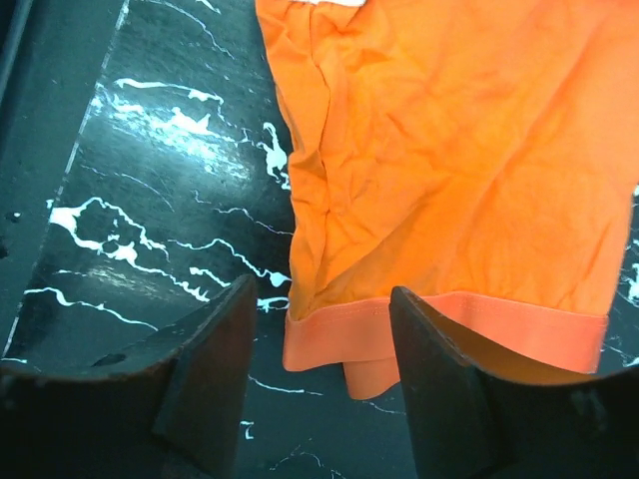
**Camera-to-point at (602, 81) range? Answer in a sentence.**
The point at (602, 81) has a depth from the camera of 16.0 centimetres.

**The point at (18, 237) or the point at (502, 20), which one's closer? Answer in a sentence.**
Checking the point at (502, 20) against the point at (18, 237), the one with less depth is the point at (502, 20).

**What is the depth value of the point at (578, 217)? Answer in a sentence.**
The camera sees the point at (578, 217) at a depth of 17.0 centimetres.

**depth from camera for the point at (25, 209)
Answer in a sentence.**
The distance between the lens and the point at (25, 209) is 18.1 centimetres.

